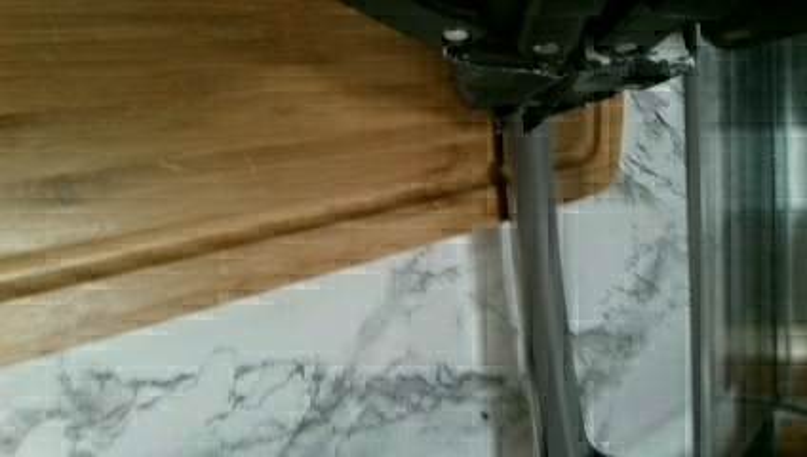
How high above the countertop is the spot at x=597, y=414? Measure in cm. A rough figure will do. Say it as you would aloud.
zero centimetres

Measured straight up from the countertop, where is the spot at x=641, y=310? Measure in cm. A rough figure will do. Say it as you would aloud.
zero centimetres

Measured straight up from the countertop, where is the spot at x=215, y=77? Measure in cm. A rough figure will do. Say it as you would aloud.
two centimetres

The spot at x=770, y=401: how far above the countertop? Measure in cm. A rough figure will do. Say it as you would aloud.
three centimetres

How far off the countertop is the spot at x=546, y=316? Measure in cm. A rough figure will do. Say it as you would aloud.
four centimetres

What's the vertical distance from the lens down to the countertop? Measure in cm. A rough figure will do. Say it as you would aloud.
eighteen centimetres

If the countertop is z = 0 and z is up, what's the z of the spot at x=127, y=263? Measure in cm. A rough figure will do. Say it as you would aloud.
two centimetres

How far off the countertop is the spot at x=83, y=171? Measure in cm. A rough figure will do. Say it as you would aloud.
two centimetres

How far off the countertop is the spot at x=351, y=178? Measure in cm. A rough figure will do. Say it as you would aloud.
two centimetres

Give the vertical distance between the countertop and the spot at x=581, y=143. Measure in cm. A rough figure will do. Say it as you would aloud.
two centimetres

